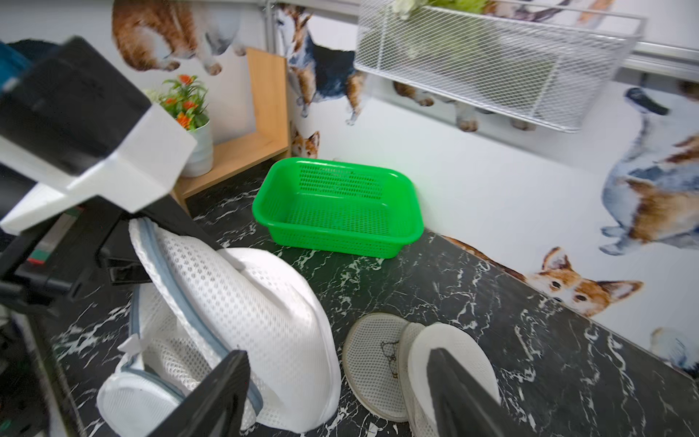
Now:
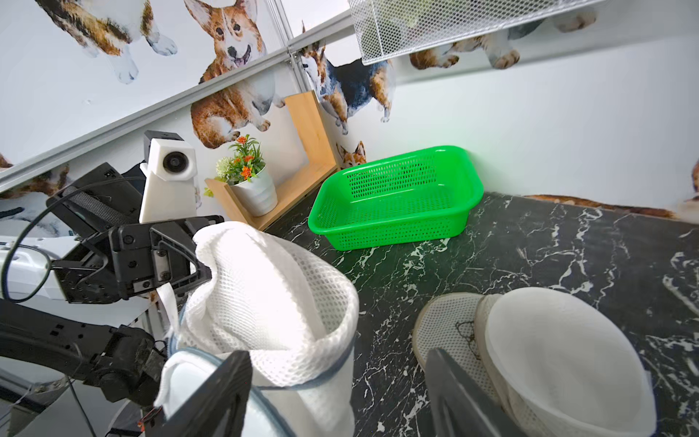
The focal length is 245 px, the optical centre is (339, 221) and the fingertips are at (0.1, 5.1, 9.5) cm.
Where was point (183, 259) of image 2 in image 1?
[127, 273]
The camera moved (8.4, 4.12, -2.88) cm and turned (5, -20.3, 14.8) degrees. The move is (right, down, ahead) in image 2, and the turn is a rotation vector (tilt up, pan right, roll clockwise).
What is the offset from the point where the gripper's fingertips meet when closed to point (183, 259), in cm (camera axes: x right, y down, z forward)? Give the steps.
Match in image 1: (127, 273)
Lens distortion: small
Corrected for the turn = (127, 273) rotated by (-5, 20.3, -14.8) degrees = (261, 318)
Shift in x = 261 - 183 = 78 px
Pixels from centre = 261 - 339 = -78 px
Depth = (focal length * move right - pixels from centre * move ahead) / shift = (245 * 8.4 - (-78) * (-2.88)) / 78 = (2058 - 224.64) / 78 = 1833.36 / 78 = 23.5 cm
Right of the camera: about -15.0 cm
Down from the camera: about 3.4 cm
From the fingertips = (right, down, depth) - fingertips = (-15.0, 3.4, 23.5) - (0.1, 5.1, 9.5) = (-15.1, -1.7, 14.0) cm
Between the fingers? no
